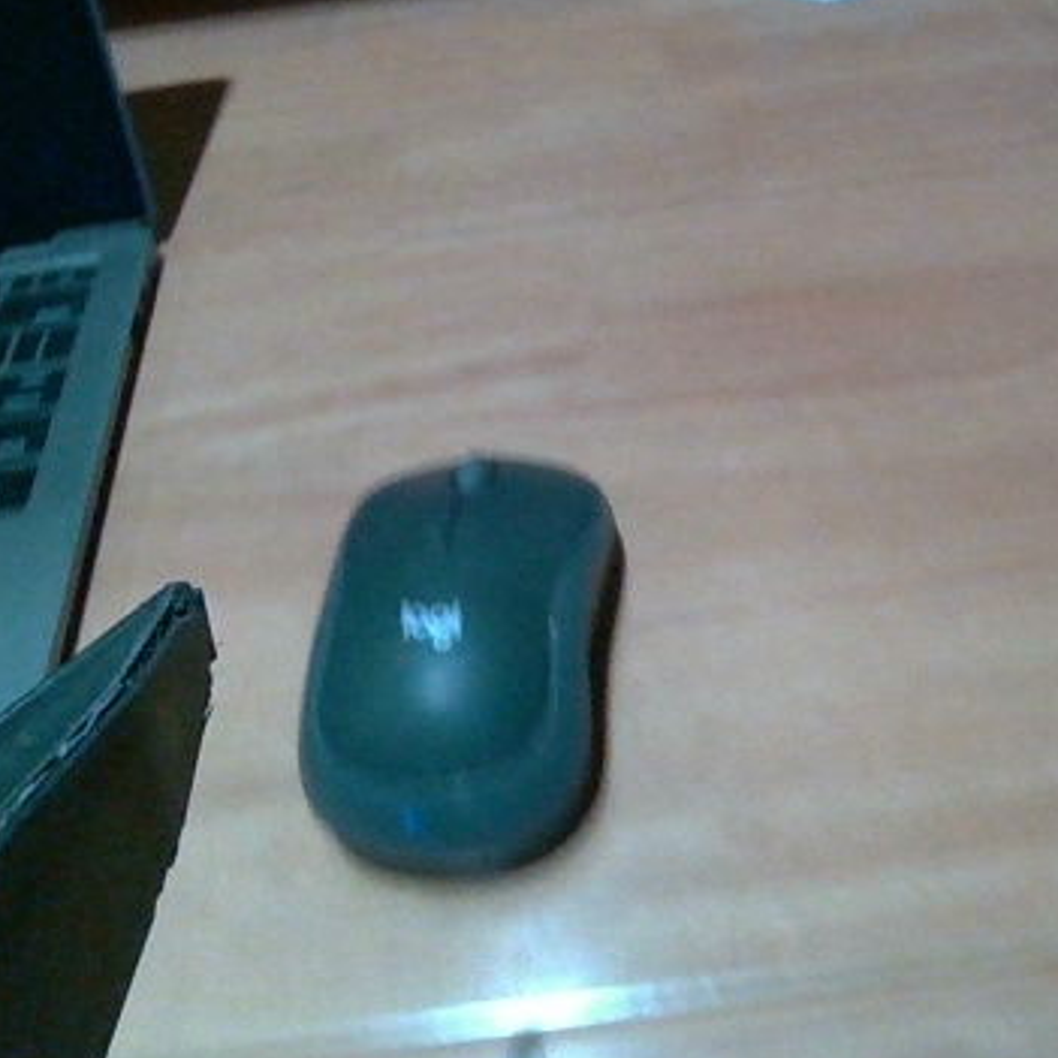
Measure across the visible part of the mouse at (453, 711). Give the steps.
Actual span ≈ 8.5 cm
Edges: (435, 873), (483, 457)
Span in pixels = sqrt((483 - 435)^2 + (873 - 457)^2) = 419 px
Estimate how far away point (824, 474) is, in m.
0.294
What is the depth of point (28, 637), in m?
0.265
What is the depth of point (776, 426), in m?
0.309
